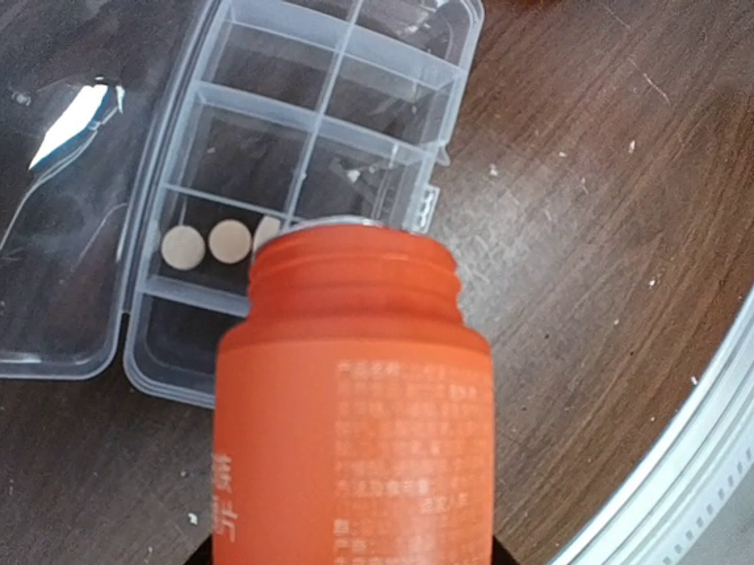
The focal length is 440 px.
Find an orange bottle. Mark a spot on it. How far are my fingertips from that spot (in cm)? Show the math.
Where the fingertips would meet: at (349, 557), depth ≈ 9.3 cm
Orange bottle: at (355, 417), depth ≈ 6.0 cm
Forward = object depth − fingertip depth = 6.0 − 9.3 = -3.3 cm
Right of the fingertips ≈ 0.0 cm
Down from the fingertips ≈ -4.1 cm
Total distance = √(forward² + right² + down²) = √((-3.3)² + 0.0² + (-4.1)²) = 5.3 cm
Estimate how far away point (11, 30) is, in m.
0.084
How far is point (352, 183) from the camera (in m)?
0.113
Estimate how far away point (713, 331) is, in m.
0.166
